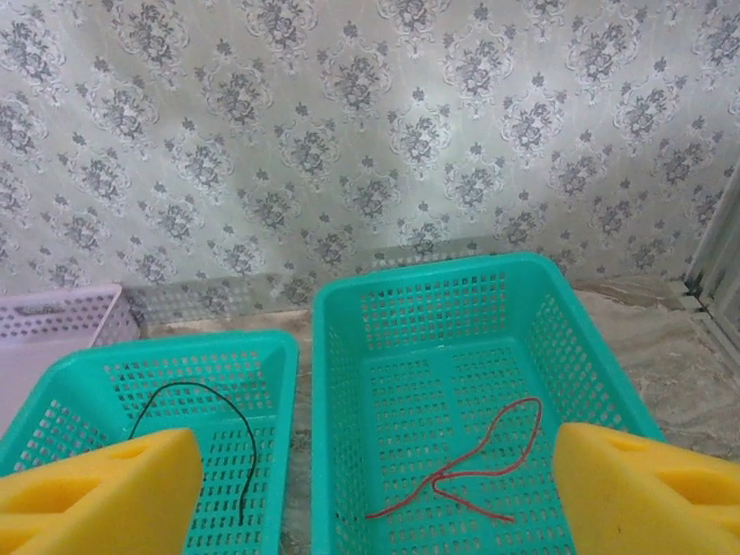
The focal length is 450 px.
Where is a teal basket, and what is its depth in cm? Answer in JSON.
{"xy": [424, 347], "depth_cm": 54.1}
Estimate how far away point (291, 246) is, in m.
0.555
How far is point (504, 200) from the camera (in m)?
0.522
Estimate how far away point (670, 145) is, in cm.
48.1
